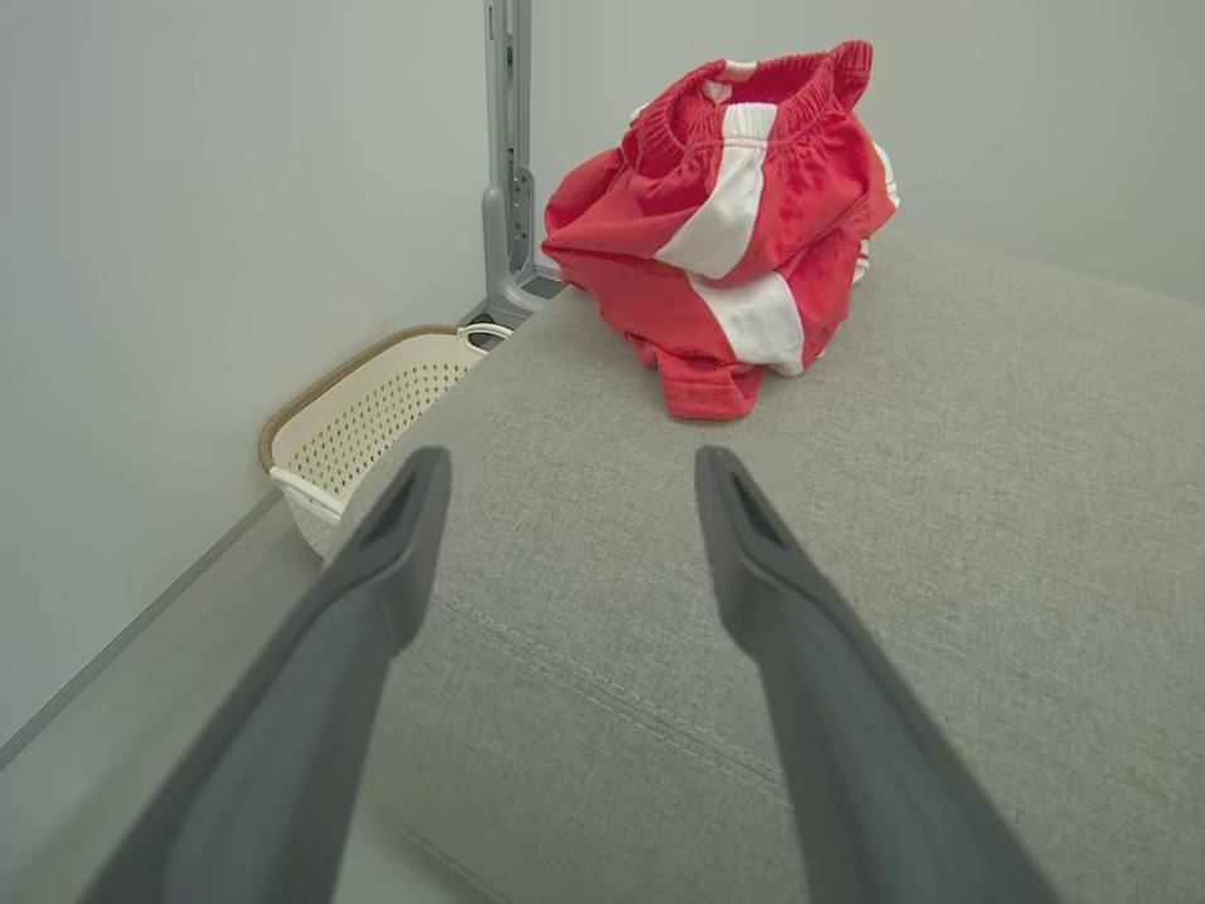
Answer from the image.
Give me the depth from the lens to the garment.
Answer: The garment sits about 26.0 cm away.
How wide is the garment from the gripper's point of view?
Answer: Roughly 15.5 cm.
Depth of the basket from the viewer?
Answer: Approximately 71.6 cm.
